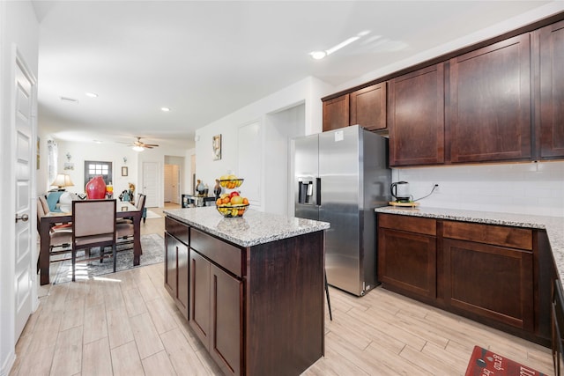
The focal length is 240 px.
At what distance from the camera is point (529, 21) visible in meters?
2.05

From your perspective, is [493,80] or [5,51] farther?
[493,80]

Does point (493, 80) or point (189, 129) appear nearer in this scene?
point (493, 80)

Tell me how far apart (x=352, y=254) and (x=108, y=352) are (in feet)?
7.04

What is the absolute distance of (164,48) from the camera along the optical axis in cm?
261

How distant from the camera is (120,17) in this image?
2.10m

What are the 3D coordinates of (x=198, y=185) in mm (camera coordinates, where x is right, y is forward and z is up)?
(-2038, 5758, 65)

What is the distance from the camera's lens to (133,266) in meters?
3.23

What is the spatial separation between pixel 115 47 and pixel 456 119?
11.8 ft

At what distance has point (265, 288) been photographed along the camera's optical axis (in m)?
1.23

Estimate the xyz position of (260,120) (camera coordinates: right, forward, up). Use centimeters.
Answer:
(-39, 421, 121)

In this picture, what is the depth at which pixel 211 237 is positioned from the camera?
4.69ft

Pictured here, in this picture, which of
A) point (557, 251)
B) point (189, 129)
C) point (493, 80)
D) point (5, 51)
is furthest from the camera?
point (189, 129)

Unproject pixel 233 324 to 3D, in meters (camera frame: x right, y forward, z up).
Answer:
(-0.26, 1.23, -0.71)

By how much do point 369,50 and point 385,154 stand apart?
118 centimetres

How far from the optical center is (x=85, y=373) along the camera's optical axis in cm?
143

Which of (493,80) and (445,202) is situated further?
(445,202)

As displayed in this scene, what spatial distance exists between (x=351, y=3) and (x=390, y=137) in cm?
136

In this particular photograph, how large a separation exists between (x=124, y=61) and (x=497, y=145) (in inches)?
158

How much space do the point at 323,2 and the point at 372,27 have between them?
0.60 metres

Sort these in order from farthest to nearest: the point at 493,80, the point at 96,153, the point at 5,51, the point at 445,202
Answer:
the point at 96,153 > the point at 445,202 > the point at 493,80 > the point at 5,51

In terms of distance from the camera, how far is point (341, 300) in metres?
2.39

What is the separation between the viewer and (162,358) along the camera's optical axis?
61.6 inches
